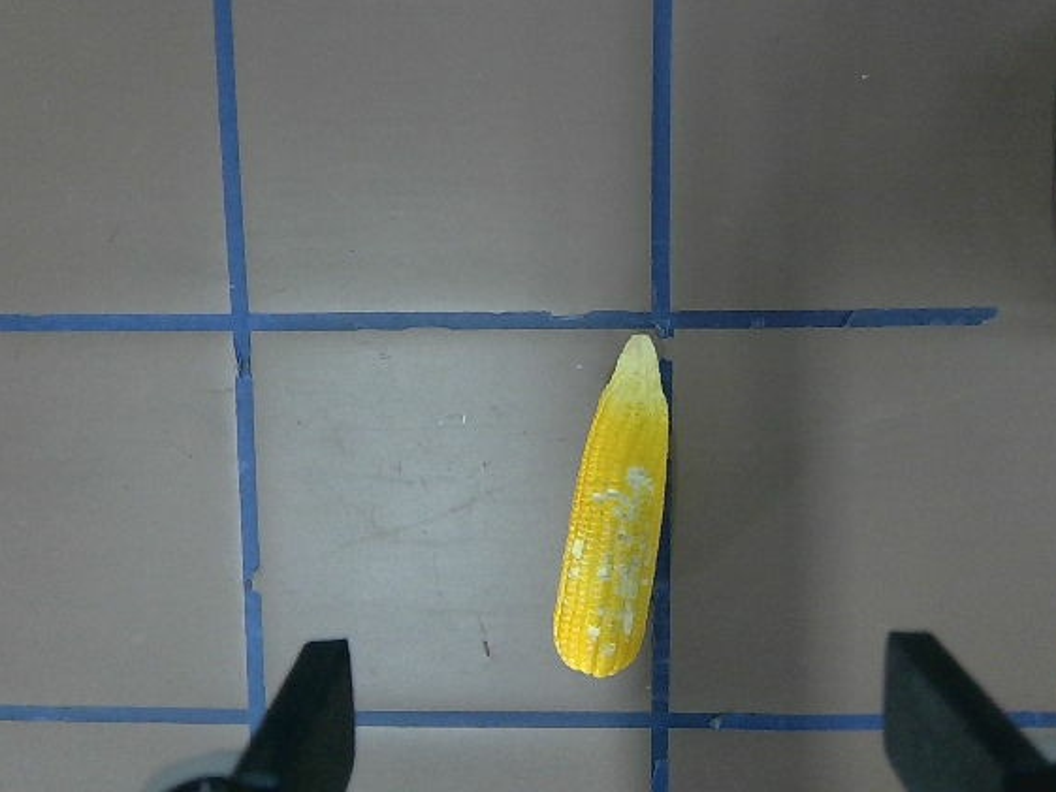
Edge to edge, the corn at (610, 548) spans 4.7 cm.
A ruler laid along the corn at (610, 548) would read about 18.4 cm.
